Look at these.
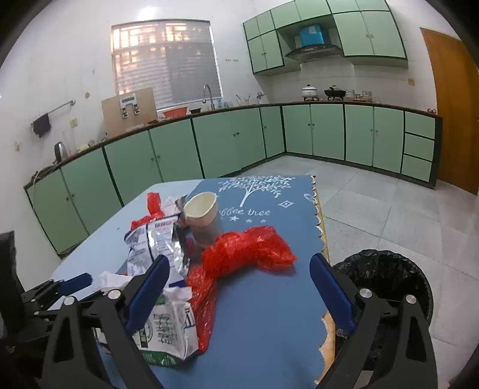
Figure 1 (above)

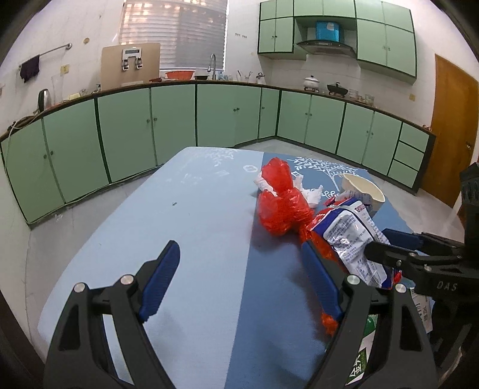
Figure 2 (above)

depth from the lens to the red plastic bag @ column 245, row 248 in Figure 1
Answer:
Approximately 22.5 centimetres.
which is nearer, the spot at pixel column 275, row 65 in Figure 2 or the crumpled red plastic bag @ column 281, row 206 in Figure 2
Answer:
The crumpled red plastic bag @ column 281, row 206 in Figure 2.
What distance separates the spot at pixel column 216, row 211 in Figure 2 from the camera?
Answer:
Approximately 28.1 centimetres.
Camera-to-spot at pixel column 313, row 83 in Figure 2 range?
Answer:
Approximately 208.8 centimetres.
